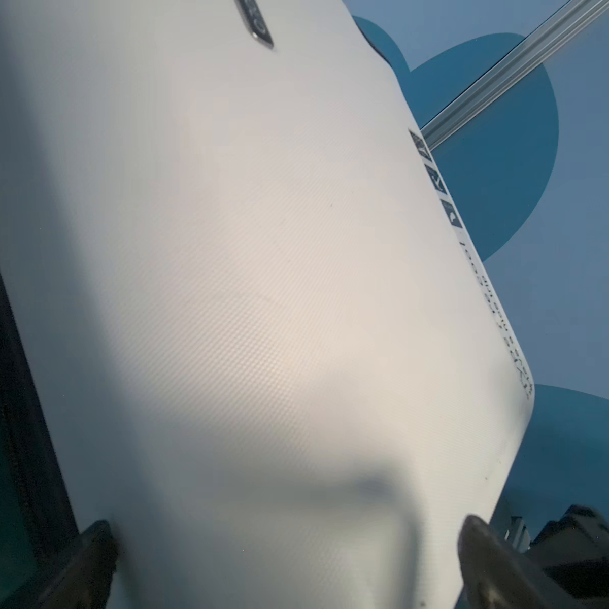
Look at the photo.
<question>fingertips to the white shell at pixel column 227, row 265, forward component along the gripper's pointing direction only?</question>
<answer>Around 2.8 centimetres to go.</answer>
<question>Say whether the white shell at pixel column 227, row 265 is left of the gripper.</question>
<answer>Yes.</answer>
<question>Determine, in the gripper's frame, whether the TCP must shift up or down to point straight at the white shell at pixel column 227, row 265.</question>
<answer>It's up.</answer>
